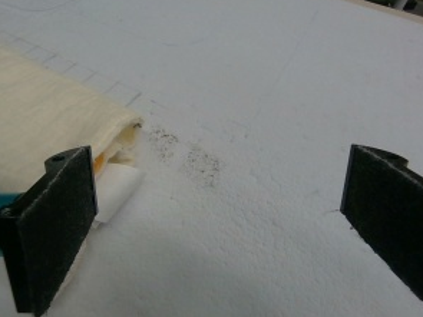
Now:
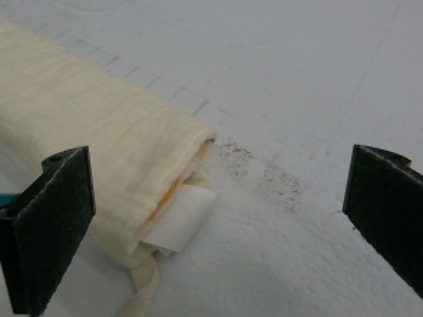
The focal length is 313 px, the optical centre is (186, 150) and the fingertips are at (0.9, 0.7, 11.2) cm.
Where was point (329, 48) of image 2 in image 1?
[253, 47]
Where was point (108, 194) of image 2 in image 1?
[34, 171]
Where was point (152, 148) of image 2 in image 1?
[79, 131]
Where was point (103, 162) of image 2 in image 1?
[32, 144]
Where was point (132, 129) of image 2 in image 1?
[62, 115]
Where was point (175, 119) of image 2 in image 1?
[102, 106]
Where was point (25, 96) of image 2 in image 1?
out of view
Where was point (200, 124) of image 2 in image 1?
[125, 110]
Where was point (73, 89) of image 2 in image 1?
[5, 81]
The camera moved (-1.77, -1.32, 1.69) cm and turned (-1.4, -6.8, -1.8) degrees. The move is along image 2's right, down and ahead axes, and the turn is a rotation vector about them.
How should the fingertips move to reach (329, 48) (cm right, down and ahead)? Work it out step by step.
In image 1: (253, 47)
Lens distortion: small
Corrected for the turn = (253, 47) rotated by (1.4, 6.8, 1.8) degrees = (297, 38)
Parallax in x = 297 - 329 = -32 px
Pixels from centre = 297 - 186 = 111 px
Depth = (focal length * move right - pixels from centre * move ahead) / parallax = (313 * (-1.77) - 111 * 1.69) / (-32) = (-554.01 - 187.59) / (-32) = -741.6 / (-32) = 23.2 cm
Right of the camera = (x - centre x) * depth / focal length = (329 - 186) * 23.2 / 313 = 10.6 cm
Down from the camera = (y - centre y) * depth / focal length = (48 - 150) * 23.2 / 313 = -7.6 cm
Offset = (right, down, depth) - fingertips = (10.6, -7.6, 23.2) - (0.9, 0.7, 11.2) = (9.7, -8.3, 12.0) cm
If I closed now, would that point be between the fingertips? no
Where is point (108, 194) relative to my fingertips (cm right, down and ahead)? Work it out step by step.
In image 1: (34, 171)
Lens distortion: small
Corrected for the turn = (34, 171) rotated by (1.4, 6.8, 1.8) degrees = (77, 159)
Parallax in y = 159 - 194 = -35 px
Pixels from centre = 159 - 150 = 9 px
Depth = (focal length * move down - pixels from centre * move ahead) / parallax = (313 * (-1.32) - 9 * 1.69) / (-35) = (-413.16 - 15.21) / (-35) = -428.37 / (-35) = 12.2 cm
Right of the camera = (x - centre x) * depth / focal length = (108 - 186) * 12.2 / 313 = -3.0 cm
Down from the camera = (y - centre y) * depth / focal length = (194 - 150) * 12.2 / 313 = 1.7 cm
Offset = (right, down, depth) - fingertips = (-3.0, 1.7, 12.2) - (0.9, 0.7, 11.2) = (-3.9, 1.0, 1.0) cm
If I closed now, would that point be between the fingertips? maybe
